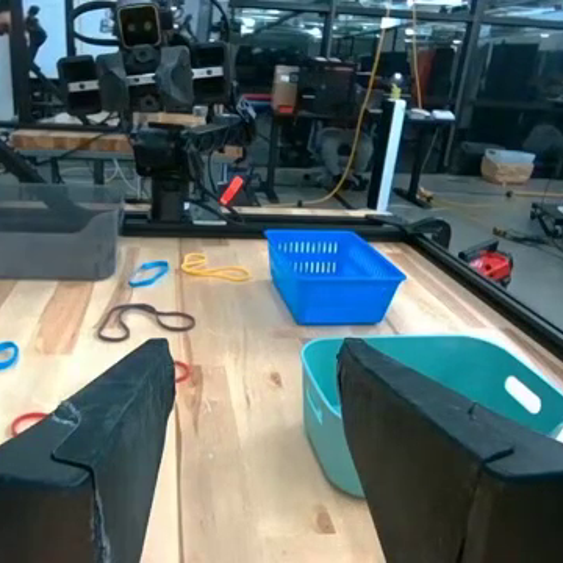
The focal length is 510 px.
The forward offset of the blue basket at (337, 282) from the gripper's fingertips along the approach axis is 352 millimetres.
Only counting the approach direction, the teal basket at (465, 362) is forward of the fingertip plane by 234 millimetres.
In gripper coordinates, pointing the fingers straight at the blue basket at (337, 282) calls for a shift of 104 millimetres right and 116 millimetres down.
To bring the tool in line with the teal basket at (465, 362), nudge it right.
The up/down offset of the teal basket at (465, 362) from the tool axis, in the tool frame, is 134 millimetres down.
